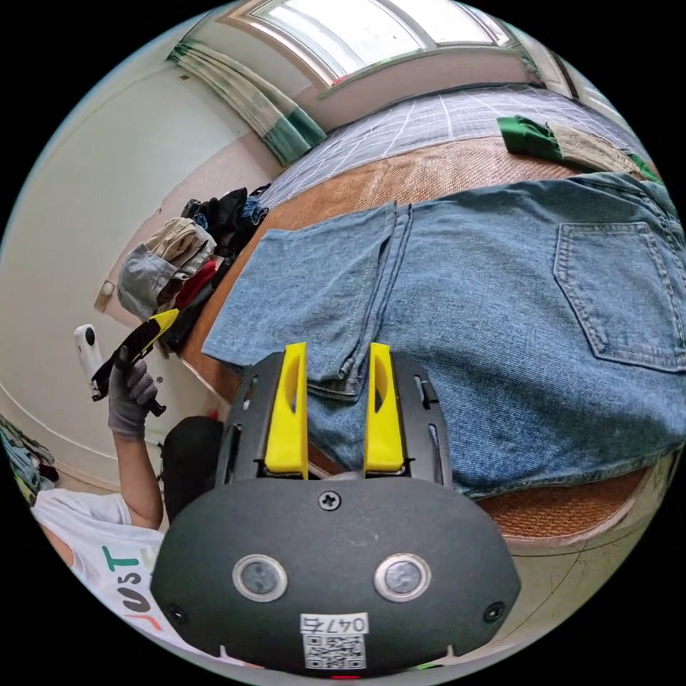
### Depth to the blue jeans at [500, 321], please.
roughly 14.7 cm

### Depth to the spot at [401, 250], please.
roughly 24.4 cm

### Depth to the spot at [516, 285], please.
roughly 14.6 cm

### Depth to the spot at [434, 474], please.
roughly 5.6 cm

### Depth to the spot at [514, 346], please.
roughly 13.5 cm

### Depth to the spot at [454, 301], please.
roughly 18.0 cm

